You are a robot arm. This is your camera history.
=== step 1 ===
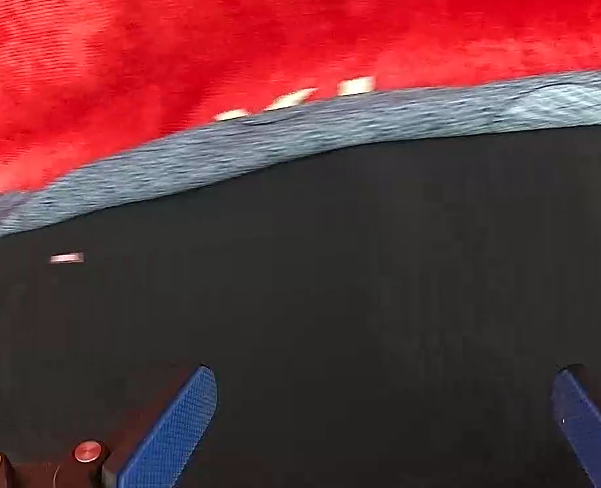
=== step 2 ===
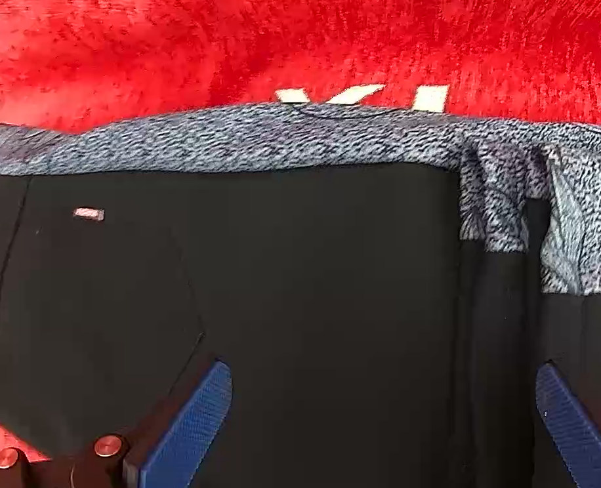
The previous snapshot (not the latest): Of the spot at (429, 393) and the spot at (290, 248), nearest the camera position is the spot at (429, 393).
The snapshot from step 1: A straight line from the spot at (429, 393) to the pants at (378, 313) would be 3.8 centimeters long.
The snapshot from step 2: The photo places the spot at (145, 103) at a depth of 27.9 centimeters.
